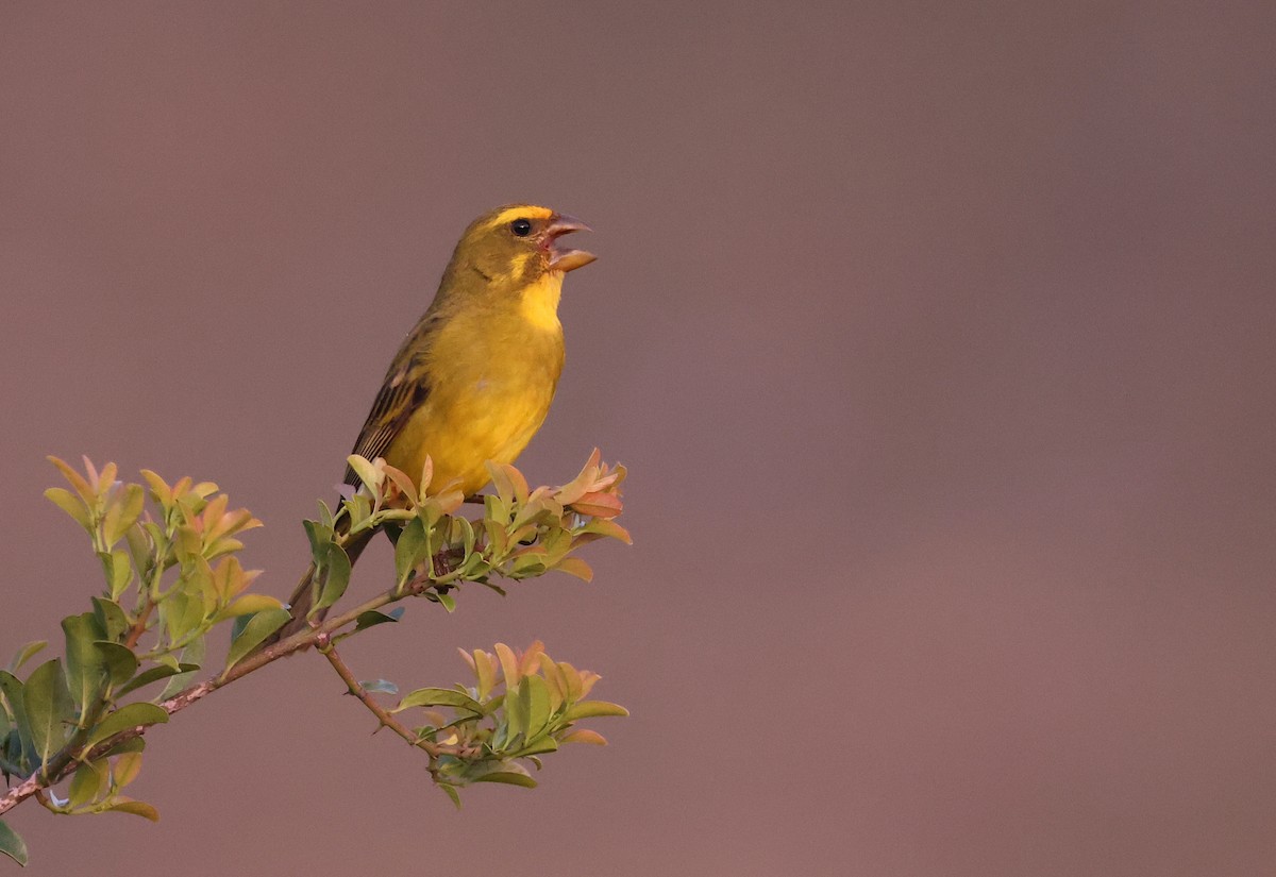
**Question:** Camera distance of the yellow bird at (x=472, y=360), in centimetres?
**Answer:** About 49.4 centimetres

